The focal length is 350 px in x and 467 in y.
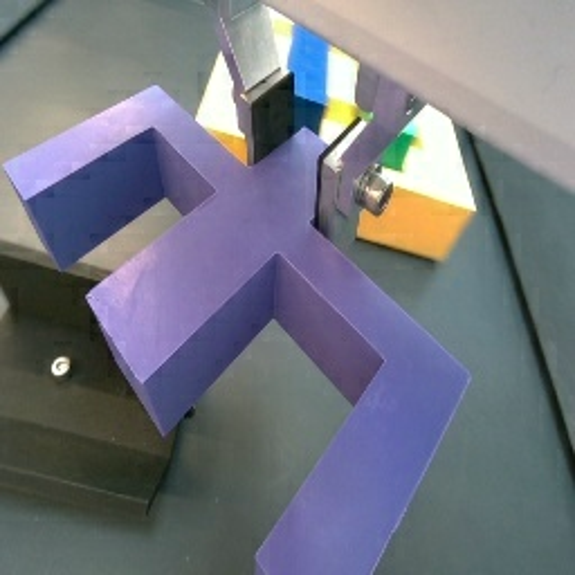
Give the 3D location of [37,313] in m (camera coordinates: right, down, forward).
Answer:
(-0.153, 0.012, 0.217)

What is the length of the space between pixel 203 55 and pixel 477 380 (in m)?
0.396

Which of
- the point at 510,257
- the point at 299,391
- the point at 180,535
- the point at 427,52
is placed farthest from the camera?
the point at 510,257

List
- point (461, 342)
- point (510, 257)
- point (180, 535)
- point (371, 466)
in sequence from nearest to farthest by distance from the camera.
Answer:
point (371, 466) → point (180, 535) → point (461, 342) → point (510, 257)

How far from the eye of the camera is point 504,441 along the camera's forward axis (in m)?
0.251

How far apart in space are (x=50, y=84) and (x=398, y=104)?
0.377 metres

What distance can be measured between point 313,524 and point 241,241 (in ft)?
0.229

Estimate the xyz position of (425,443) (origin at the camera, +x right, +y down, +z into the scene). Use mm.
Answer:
(39, 32, 93)

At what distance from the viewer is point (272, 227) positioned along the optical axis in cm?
12.5

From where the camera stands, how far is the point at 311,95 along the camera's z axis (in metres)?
0.267

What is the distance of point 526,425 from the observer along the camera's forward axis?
261 millimetres

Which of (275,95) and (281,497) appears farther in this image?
(281,497)

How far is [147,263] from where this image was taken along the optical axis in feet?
0.372

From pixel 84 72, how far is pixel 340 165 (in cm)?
36.4

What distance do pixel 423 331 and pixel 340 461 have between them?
42 mm

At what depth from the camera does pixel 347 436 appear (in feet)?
0.305

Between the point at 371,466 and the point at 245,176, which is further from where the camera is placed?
the point at 245,176

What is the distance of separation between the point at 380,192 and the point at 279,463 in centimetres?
14.9

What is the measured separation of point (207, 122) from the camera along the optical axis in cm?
27.1

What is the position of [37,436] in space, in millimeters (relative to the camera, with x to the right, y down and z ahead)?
(-127, 58, 180)

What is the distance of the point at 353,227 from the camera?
0.460ft

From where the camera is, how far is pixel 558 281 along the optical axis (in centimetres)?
30.4
